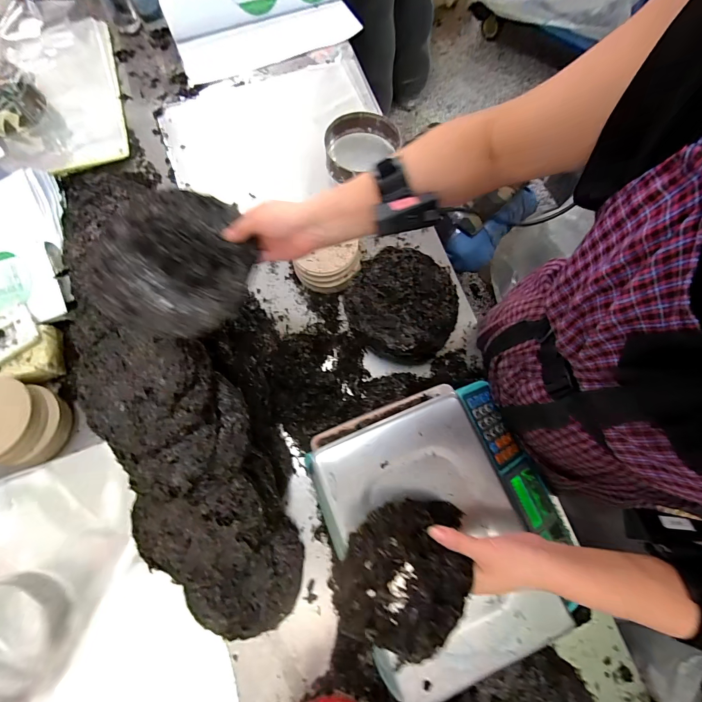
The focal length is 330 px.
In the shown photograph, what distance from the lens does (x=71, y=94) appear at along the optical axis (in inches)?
34.87

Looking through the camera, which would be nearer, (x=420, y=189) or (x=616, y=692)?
(x=420, y=189)

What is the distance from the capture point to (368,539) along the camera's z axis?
1.166 feet

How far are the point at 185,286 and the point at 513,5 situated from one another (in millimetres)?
2413

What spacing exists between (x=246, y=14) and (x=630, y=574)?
1413 millimetres

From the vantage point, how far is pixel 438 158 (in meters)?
0.35

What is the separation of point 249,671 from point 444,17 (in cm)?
306.1

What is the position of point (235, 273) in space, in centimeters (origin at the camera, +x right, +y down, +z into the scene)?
(-14.8, -9.9, 42.7)

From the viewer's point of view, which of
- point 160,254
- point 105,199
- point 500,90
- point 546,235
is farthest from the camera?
point 500,90

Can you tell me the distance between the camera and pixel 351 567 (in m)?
0.33

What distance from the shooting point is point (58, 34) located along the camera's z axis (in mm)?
837

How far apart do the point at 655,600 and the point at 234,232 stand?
22.55 inches

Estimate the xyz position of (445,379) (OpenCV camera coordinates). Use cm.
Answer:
(19.0, 5.9, 65.3)

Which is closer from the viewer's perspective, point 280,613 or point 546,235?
point 280,613

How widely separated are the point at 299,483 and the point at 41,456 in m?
0.47

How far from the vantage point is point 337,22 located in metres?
1.04

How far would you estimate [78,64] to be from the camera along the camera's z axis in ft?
2.74

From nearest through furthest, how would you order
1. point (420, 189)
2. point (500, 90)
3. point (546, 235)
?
point (420, 189), point (546, 235), point (500, 90)

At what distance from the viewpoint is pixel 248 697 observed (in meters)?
0.52

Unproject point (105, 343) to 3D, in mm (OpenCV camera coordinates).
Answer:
(-369, -11, 503)

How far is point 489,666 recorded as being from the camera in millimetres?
385

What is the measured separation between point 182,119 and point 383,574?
1.08 meters

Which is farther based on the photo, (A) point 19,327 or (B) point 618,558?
(A) point 19,327
